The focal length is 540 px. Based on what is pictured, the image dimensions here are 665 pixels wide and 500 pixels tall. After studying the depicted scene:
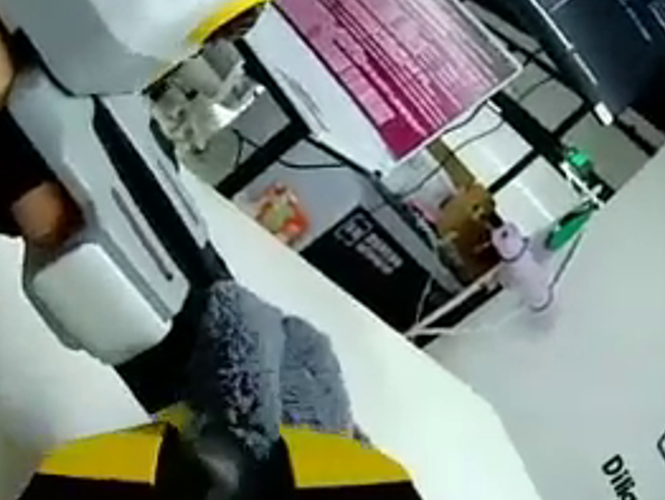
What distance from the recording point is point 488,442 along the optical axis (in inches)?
35.81

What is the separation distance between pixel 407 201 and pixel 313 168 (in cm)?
47.8

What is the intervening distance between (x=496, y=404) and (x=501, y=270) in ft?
2.50

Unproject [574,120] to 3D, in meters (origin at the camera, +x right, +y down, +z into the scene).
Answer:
(1.878, -0.897, 3.703)

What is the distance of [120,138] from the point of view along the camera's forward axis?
0.492 ft

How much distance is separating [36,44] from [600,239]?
2.96 meters

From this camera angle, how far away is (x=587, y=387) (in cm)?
246.7

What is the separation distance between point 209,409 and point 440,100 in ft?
2.17

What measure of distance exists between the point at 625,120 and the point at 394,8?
343.0 centimetres

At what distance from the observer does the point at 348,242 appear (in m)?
2.36

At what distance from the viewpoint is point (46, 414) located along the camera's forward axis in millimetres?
184

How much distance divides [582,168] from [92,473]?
3928 millimetres

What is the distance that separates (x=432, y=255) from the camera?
2561mm

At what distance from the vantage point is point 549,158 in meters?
3.70

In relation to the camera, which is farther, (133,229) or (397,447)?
(397,447)

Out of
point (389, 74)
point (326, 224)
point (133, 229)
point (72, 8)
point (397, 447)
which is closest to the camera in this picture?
point (72, 8)

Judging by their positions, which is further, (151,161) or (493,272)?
(493,272)

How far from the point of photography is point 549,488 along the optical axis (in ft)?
7.85

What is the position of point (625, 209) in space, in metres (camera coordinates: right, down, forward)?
(1.613, -0.160, 2.611)

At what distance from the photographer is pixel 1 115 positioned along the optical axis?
0.349 ft

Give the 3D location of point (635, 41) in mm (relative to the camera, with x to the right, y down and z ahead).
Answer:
(441, -265, 626)

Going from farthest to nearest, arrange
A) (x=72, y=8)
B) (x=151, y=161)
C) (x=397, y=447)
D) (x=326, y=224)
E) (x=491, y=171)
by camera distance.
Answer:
(x=491, y=171)
(x=326, y=224)
(x=397, y=447)
(x=151, y=161)
(x=72, y=8)

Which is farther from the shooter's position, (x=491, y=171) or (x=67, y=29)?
(x=491, y=171)
